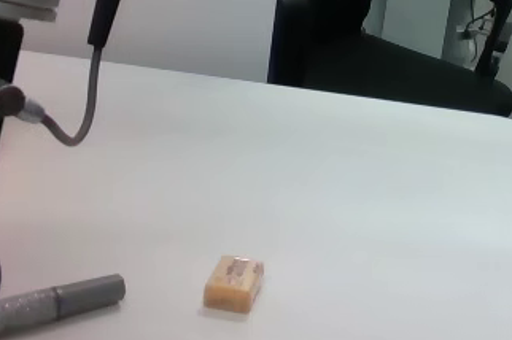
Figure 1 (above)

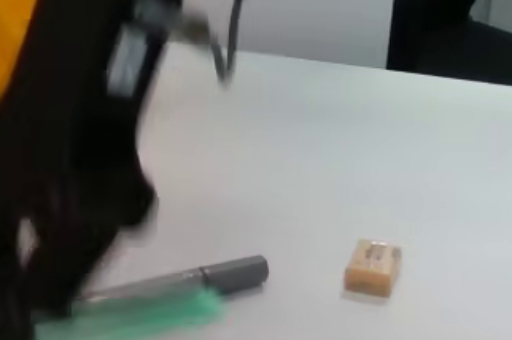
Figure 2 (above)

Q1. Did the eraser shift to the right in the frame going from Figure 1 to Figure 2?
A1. yes

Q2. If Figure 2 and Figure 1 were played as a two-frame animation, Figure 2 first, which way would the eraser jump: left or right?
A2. left

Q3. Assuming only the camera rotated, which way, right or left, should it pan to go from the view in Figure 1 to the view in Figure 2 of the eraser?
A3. left

